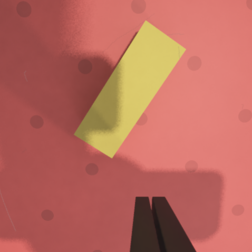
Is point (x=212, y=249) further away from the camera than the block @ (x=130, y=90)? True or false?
True

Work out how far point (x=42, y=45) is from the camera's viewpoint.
12.3 cm

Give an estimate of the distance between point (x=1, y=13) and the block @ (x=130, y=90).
7.7 cm

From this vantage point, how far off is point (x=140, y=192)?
14.0 cm

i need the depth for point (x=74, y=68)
12.5 cm

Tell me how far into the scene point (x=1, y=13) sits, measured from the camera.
12.0 cm

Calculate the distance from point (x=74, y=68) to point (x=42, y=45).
2.0 cm

